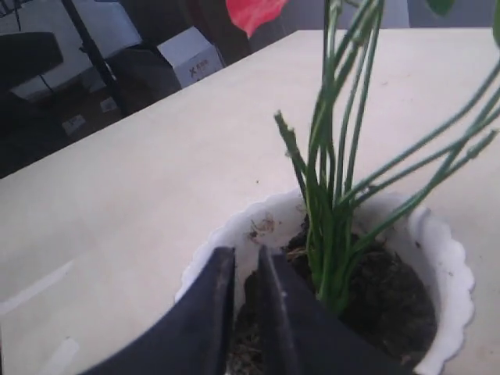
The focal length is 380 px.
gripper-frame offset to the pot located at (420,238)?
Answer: Right by 82 mm, down by 22 mm and forward by 57 mm.
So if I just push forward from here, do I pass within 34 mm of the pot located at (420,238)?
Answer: No.
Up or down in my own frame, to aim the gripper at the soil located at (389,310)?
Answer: Down.
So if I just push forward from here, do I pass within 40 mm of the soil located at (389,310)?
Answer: No.
